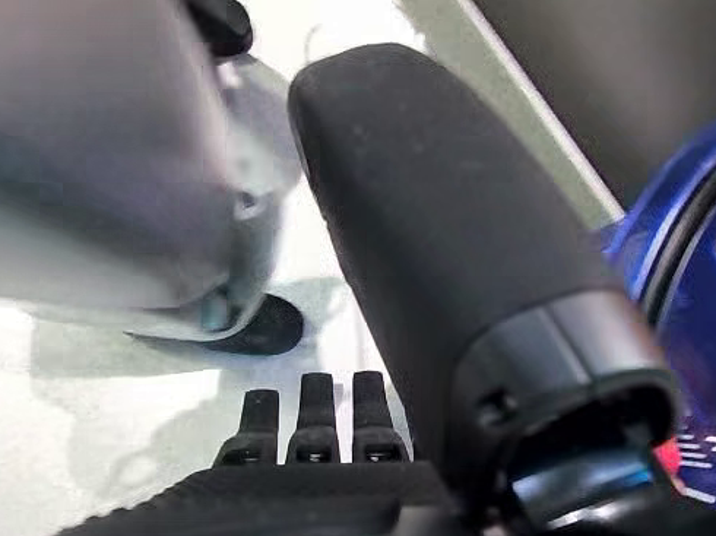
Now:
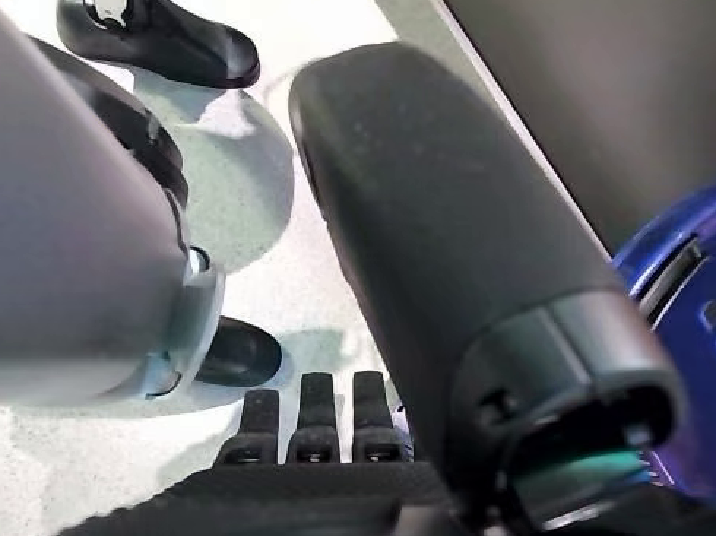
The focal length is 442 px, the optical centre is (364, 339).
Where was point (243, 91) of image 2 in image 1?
[243, 57]
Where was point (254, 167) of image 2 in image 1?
[261, 135]
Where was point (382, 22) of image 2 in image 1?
out of view
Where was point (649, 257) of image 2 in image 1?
[681, 186]
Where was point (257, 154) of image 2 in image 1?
[263, 121]
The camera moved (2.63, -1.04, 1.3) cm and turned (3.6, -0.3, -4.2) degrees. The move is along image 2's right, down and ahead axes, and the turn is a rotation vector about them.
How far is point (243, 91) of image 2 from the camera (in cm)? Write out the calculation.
Same point in image 1: (243, 57)
Lens distortion: small
Without the rotation = (243, 57) rotated by (-3.6, 0.3, 4.2) degrees = (269, 87)
Disparity in x = 269 - 243 = 26 px
Pixels from centre = 269 - 364 = -95 px
Depth = (focal length * move right - pixels from centre * move ahead) / disparity = (442 * 2.63 - (-95) * 1.3) / 26 = (1162.46 - (-123.5)) / 26 = 1285.96 / 26 = 49.5 cm
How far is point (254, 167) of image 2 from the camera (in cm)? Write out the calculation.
Same point in image 1: (261, 135)
Lens distortion: small
Without the rotation = (261, 135) rotated by (-3.6, 0.3, 4.2) degrees = (280, 161)
Disparity in x = 280 - 254 = 26 px
Pixels from centre = 280 - 364 = -84 px
Depth = (focal length * move right - pixels from centre * move ahead) / disparity = (442 * 2.63 - (-84) * 1.3) / 26 = (1162.46 - (-109.2)) / 26 = 1271.66 / 26 = 48.9 cm
